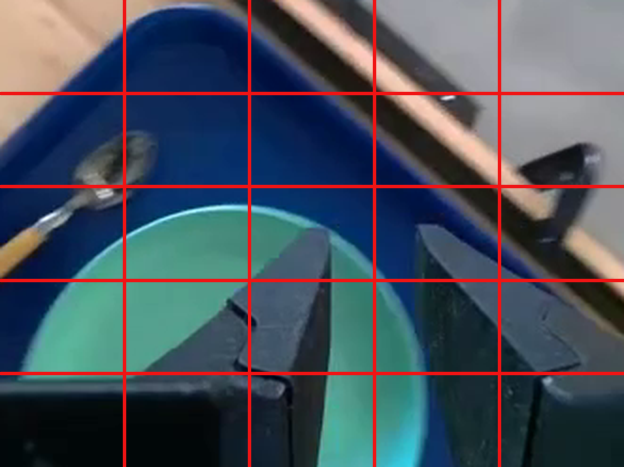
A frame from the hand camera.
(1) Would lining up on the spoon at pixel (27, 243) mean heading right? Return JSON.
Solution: {"estimate": false}
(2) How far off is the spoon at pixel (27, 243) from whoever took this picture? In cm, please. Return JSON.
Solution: {"estimate_cm": 41.7}
